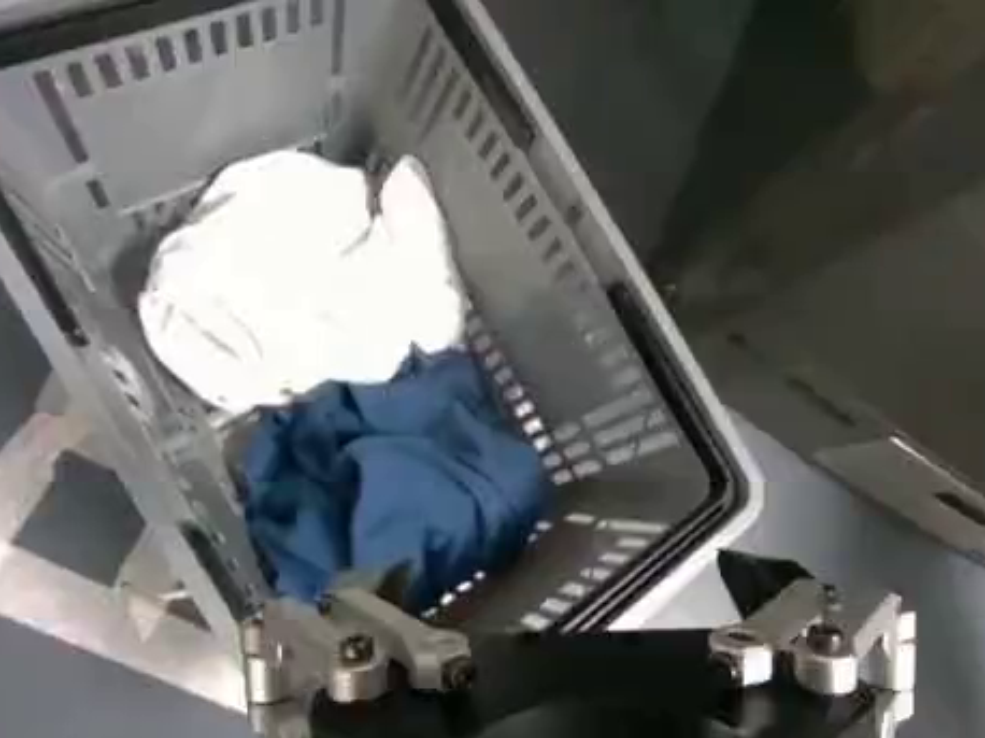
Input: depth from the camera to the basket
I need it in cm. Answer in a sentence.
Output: The depth is 41.6 cm.
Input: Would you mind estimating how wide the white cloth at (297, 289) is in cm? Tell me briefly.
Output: Around 21.6 cm, I'd say.
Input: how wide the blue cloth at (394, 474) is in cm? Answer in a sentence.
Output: I'd estimate 19.2 cm.
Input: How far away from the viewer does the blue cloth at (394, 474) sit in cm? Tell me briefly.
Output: Roughly 46.1 cm.
